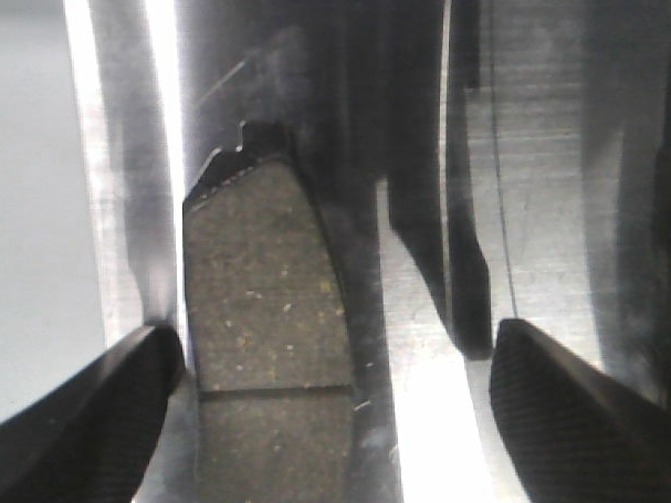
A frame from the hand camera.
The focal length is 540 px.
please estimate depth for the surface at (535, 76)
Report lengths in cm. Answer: about 12.2cm
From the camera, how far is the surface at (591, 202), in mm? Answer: about 130mm
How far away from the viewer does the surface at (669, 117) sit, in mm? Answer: about 125mm
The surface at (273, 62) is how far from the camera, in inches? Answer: about 4.6in
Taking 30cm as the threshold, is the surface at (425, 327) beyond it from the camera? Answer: nope
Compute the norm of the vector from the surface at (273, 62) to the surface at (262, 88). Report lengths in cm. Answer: about 0.6cm
